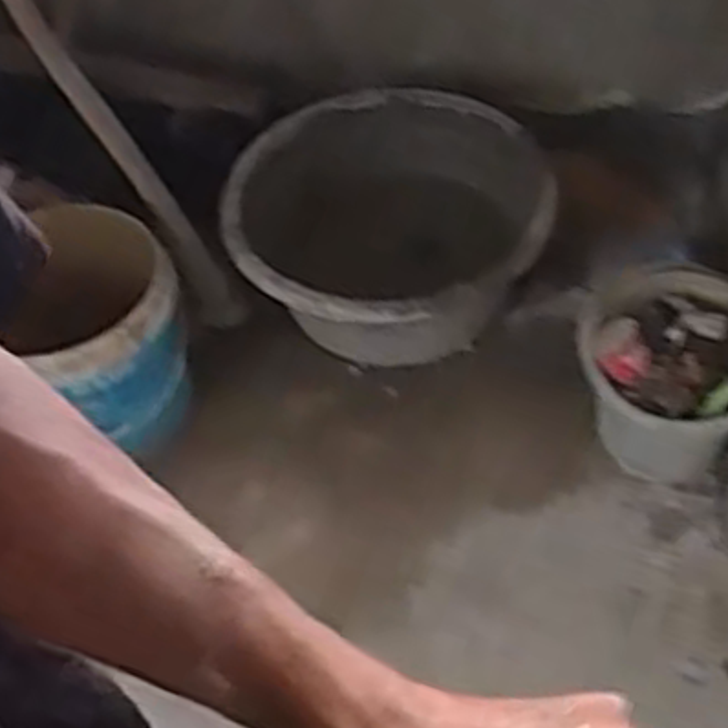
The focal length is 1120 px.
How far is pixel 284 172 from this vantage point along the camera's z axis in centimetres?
181.7

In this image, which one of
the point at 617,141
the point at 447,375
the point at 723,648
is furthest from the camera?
the point at 617,141

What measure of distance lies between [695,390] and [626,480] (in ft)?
0.80

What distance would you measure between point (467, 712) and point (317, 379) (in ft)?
4.71

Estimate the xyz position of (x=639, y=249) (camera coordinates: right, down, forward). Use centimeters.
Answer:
(45.8, -18.9, 182.1)

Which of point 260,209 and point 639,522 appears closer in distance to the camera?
point 639,522

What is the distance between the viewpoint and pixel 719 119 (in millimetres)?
1991

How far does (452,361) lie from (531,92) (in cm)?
76.4

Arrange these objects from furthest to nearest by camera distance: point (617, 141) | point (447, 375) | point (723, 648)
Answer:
1. point (617, 141)
2. point (447, 375)
3. point (723, 648)

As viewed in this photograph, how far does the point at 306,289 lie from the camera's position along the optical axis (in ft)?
5.23

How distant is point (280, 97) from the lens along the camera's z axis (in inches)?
74.58

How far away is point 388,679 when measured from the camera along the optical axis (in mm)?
375

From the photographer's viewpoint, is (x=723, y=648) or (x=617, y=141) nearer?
(x=723, y=648)

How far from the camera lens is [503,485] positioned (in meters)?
1.66

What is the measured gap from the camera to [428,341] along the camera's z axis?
1684mm

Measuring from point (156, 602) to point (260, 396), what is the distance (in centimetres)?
140.2

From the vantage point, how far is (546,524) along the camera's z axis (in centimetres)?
162.2

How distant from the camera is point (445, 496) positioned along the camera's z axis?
5.474ft

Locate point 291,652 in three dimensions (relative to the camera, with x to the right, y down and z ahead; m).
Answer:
(-0.021, 0.091, 0.377)

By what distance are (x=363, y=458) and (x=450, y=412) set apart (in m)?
0.15

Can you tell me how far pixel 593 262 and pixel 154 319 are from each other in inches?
29.00

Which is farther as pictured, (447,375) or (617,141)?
(617,141)

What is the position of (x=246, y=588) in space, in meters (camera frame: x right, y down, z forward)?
(-0.037, 0.073, 0.389)
